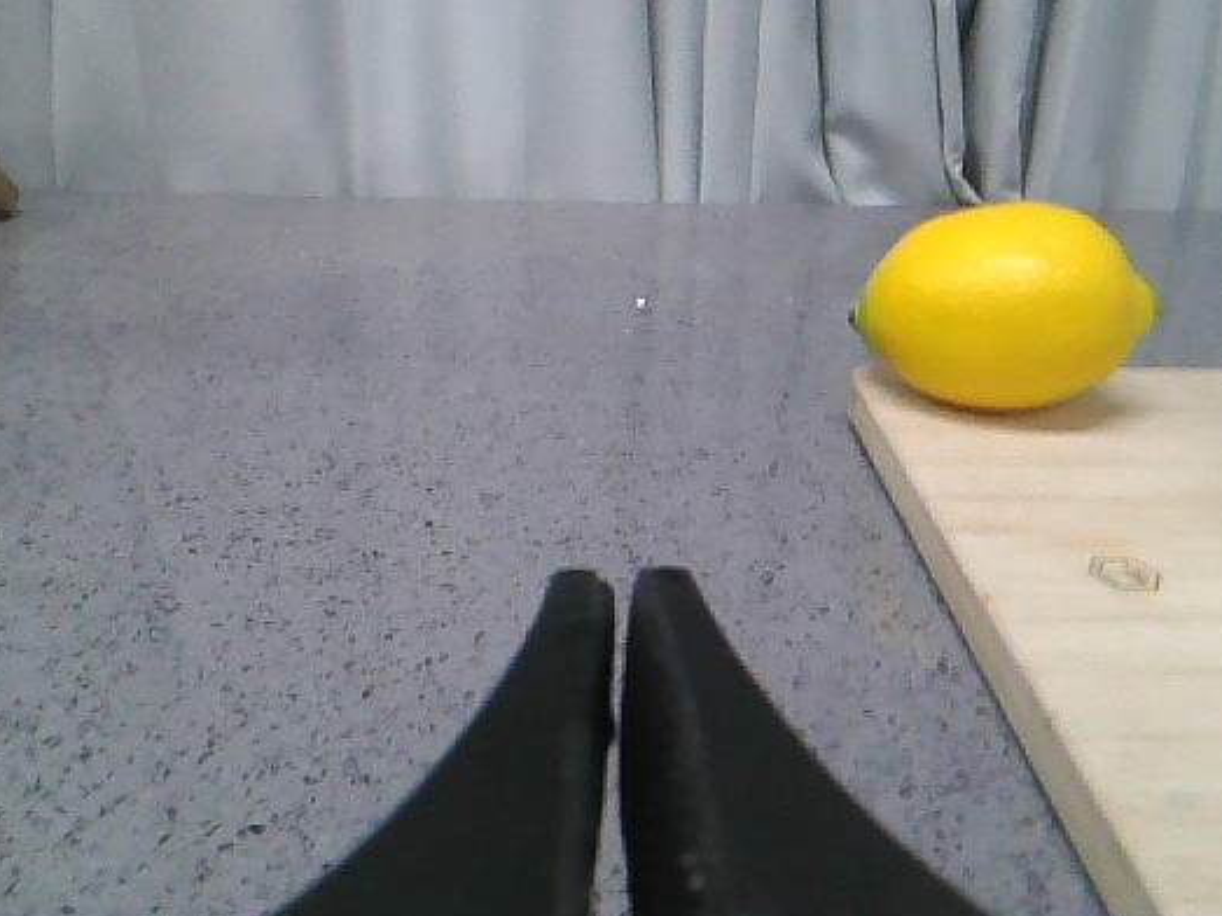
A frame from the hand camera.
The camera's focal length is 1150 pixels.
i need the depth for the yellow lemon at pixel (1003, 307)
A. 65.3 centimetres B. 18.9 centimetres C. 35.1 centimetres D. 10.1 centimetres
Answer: C
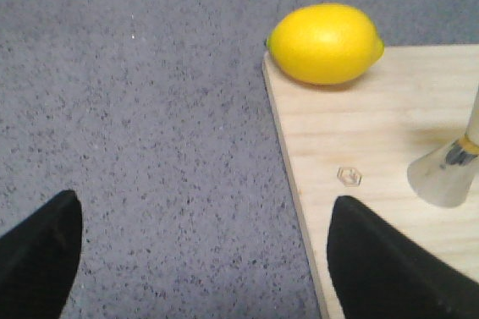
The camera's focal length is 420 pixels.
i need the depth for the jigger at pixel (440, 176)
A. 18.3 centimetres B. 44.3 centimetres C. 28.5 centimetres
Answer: C
